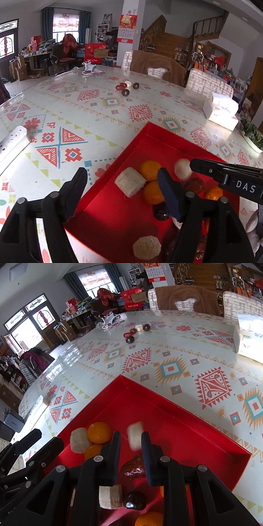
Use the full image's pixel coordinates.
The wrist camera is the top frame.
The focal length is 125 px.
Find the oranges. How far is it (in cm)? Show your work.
Location: (150, 170)
Edges: (145, 179), (153, 160)
Size in the image = √((153 − 145)² + (179 − 160)²) = 21 px
Actual size ≈ 2.9 cm
Distance from the camera = focal length × actual size ÷ size in the image = 125 × 2.9 ÷ 21 = 17.3 cm
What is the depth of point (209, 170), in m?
0.117
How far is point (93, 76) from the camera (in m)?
0.535
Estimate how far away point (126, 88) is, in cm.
45.6
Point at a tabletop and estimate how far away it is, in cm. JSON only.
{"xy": [103, 113], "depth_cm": 31.3}
